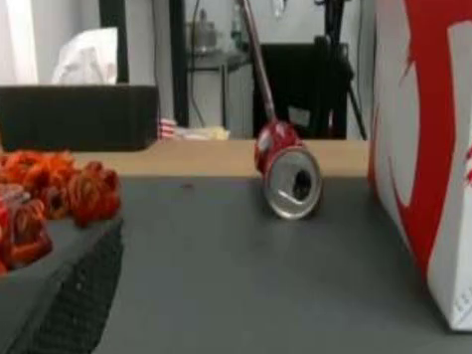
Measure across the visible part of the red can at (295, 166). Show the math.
Real span ≈ 5.1 cm
Opposite edges: (263, 176), (316, 160)
Span in pixels = √((316 − 263)² + (176 − 160)²) = 55 px
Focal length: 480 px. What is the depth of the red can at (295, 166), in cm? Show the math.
Depth = focal length × real span ÷ span in pixels = 480 × 5.1 ÷ 55 = 44.5 cm
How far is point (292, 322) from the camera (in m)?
0.293
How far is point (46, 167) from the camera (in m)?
0.496
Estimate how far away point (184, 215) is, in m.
0.475
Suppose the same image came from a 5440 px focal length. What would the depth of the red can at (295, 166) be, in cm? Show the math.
Depth = focal length × real span ÷ span in pixels = 5440 × 5.1 ÷ 55 = 504.4 cm
